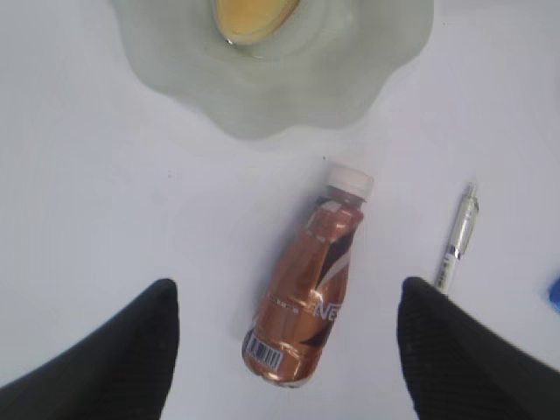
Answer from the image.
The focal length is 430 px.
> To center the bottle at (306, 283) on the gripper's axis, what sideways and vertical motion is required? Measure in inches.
Shift 0.6 in to the right and 3.6 in down.
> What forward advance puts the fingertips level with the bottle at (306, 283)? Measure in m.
Around 0.157 m forward.
